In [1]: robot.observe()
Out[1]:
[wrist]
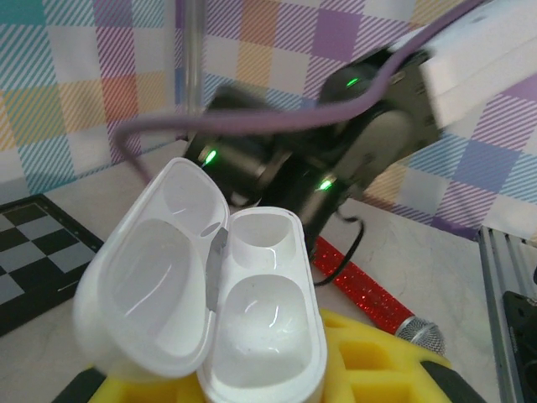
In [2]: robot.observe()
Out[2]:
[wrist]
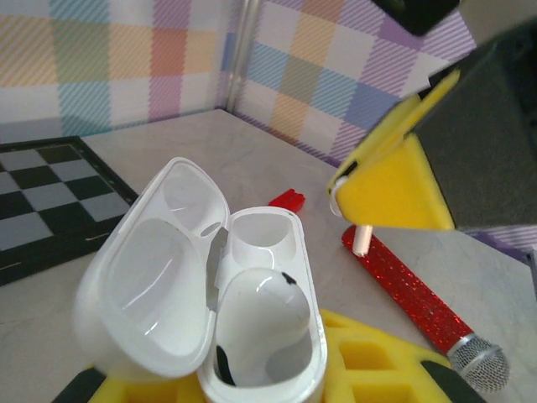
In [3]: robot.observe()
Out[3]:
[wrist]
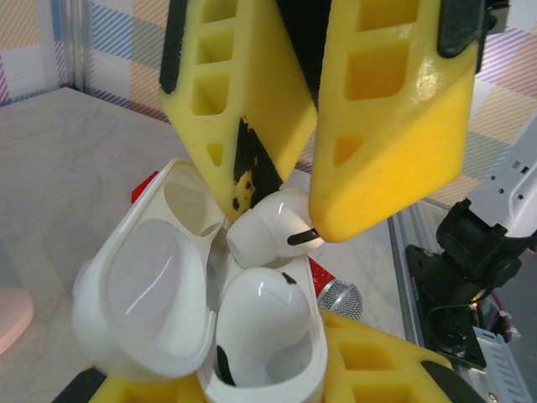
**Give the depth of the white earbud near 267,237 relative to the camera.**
The depth is 65 mm.

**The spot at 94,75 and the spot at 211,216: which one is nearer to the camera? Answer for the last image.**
The spot at 211,216 is the nearer one.

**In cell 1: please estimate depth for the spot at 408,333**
360 mm or so.

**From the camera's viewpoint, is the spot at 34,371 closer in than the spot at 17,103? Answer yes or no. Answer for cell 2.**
yes

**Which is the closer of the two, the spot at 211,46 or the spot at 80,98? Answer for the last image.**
The nearer one is the spot at 211,46.

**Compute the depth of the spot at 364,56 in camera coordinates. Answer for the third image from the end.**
That's 245 mm.

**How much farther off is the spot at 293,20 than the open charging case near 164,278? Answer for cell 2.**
Around 662 mm, I think.

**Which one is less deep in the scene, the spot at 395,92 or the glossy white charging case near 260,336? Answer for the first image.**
The glossy white charging case near 260,336 is in front.

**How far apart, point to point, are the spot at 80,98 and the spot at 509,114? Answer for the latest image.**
I'd say 841 mm.

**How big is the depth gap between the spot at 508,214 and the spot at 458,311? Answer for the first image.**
Just about 195 mm.

